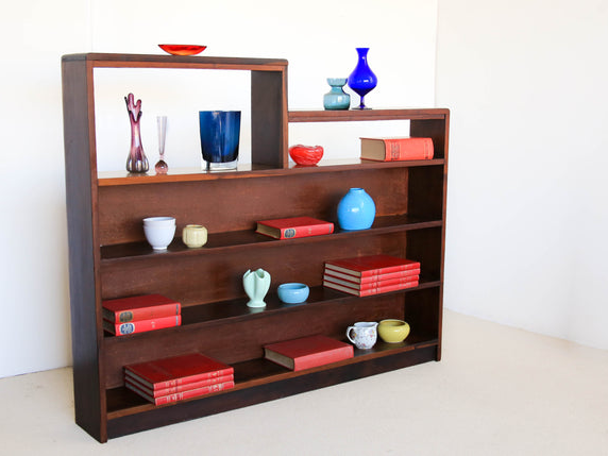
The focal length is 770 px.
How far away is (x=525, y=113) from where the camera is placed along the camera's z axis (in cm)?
459

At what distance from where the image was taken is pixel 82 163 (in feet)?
9.80

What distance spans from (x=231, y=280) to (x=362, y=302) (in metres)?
0.85

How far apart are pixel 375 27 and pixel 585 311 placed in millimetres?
2146

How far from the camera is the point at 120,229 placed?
335 cm

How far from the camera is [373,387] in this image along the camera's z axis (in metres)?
3.72

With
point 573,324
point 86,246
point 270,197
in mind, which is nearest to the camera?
point 86,246

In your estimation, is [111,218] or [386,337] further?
[386,337]

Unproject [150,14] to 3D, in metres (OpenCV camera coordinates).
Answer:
(-0.79, -1.09, 3.93)

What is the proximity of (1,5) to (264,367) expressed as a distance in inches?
81.8

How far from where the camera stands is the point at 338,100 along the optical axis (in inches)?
145

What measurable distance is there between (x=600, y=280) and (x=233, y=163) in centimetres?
222

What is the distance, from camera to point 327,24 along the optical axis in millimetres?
4613

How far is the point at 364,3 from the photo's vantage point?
4771mm

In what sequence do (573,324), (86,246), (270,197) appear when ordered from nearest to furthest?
(86,246), (270,197), (573,324)

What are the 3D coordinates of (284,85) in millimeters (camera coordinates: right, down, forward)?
(-87, -628, 3381)

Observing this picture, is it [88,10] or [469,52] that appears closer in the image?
[88,10]

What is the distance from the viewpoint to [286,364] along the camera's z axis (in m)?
3.63

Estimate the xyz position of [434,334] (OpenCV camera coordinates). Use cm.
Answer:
(70, 57, 413)

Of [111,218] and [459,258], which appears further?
[459,258]

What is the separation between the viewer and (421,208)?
4141mm

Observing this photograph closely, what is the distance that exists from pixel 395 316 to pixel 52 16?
238 centimetres

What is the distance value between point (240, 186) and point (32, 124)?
1054 millimetres
